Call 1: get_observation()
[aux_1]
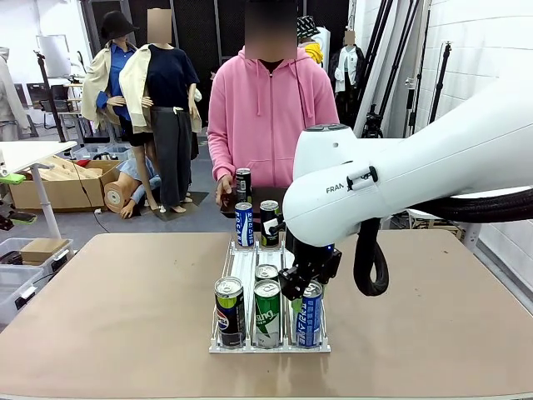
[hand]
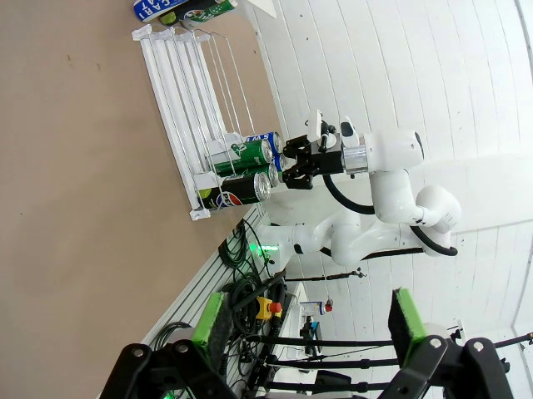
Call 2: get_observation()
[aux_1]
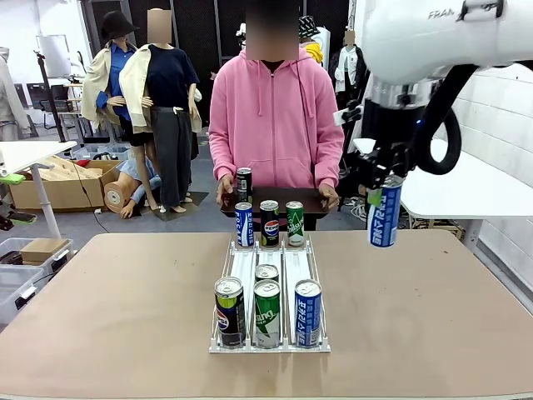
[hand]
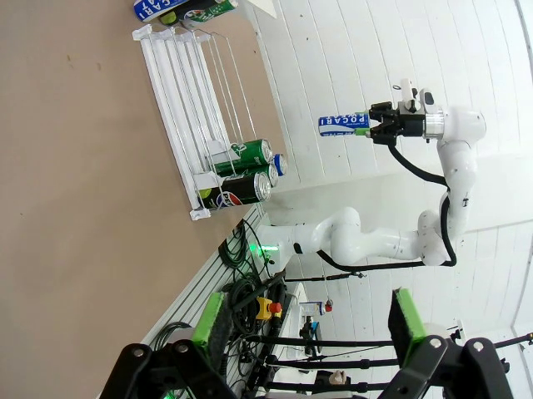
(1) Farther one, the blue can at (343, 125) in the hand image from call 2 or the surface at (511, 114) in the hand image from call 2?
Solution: the surface at (511, 114) in the hand image from call 2
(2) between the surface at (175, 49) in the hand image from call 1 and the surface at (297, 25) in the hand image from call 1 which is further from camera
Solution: the surface at (297, 25) in the hand image from call 1
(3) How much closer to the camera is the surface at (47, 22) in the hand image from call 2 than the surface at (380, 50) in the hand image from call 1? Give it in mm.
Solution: 1377 millimeters
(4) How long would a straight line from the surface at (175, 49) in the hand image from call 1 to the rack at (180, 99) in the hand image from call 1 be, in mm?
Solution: approx. 116 millimeters
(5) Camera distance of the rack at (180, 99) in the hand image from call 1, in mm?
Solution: approx. 565 millimeters
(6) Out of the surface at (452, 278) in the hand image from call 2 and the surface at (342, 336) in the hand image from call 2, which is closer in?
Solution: the surface at (452, 278) in the hand image from call 2
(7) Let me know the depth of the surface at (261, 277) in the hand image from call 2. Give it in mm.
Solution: approx. 1137 millimeters
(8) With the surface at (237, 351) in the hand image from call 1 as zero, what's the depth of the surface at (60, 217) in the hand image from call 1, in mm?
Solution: approx. -585 millimeters
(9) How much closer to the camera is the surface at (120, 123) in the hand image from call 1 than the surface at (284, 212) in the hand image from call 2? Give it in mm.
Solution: 1855 millimeters
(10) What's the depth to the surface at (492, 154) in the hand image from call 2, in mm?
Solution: approx. 1618 millimeters
